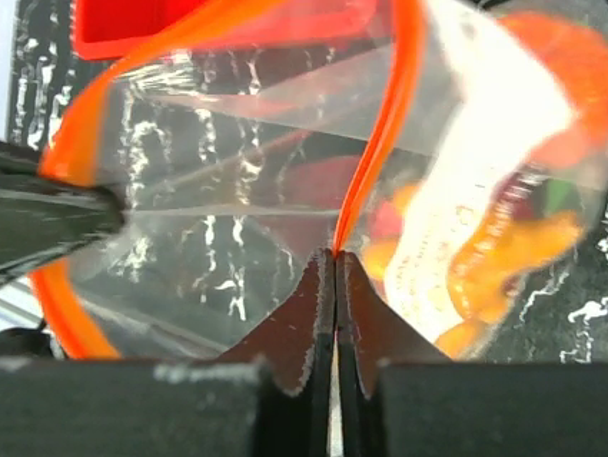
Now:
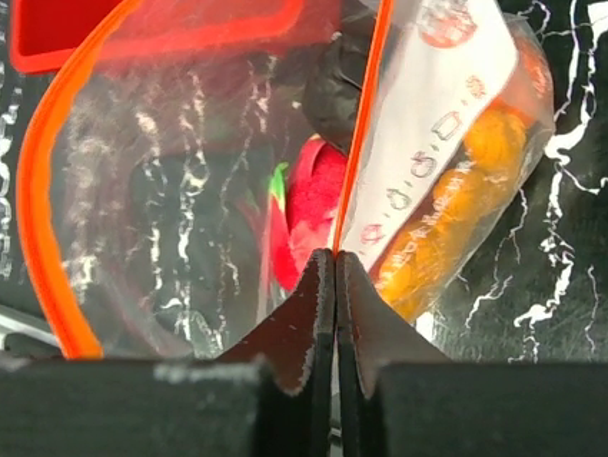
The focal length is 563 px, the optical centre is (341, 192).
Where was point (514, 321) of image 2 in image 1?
[568, 316]
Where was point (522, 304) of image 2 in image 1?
[577, 300]
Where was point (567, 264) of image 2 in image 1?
out of view
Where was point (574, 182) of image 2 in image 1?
out of view
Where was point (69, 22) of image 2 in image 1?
[127, 8]
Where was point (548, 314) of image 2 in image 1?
[603, 311]
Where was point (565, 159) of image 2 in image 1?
out of view
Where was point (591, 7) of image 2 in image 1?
out of view
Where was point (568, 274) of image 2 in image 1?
out of view
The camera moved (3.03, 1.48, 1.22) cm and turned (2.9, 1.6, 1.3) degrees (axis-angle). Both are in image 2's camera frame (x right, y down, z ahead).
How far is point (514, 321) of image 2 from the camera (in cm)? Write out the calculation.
Same point in image 1: (568, 316)
Lens distortion: small
Without the rotation = (568, 316) rotated by (-2.9, -1.6, -1.3) degrees = (556, 340)
Disparity in x = 556 - 514 = 42 px
Pixels from centre = 556 - 341 = 215 px
Depth = (focal length × move right - pixels from centre × move ahead) / disparity = (563 × 3.03 - 215 × 1.22) / 42 = (1705.89 - 262.3) / 42 = 1443.59 / 42 = 34.4 cm
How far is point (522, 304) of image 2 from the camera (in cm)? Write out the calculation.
Same point in image 1: (577, 300)
Lens distortion: small
Without the rotation = (577, 300) rotated by (-2.9, -1.6, -1.3) degrees = (564, 323)
Disparity in x = 564 - 522 = 42 px
Pixels from centre = 564 - 341 = 223 px
Depth = (focal length × move right - pixels from centre × move ahead) / disparity = (563 × 3.03 - 223 × 1.22) / 42 = (1705.89 - 272.06) / 42 = 1433.83 / 42 = 34.1 cm
